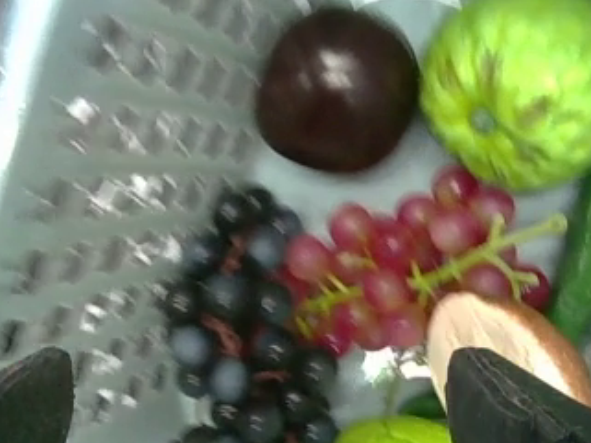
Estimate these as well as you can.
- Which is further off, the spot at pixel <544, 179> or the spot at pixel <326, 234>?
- the spot at pixel <326, 234>
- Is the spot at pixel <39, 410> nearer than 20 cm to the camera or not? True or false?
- true
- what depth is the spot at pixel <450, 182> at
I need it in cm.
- 28.6 cm
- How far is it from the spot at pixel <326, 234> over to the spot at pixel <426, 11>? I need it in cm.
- 10.0 cm
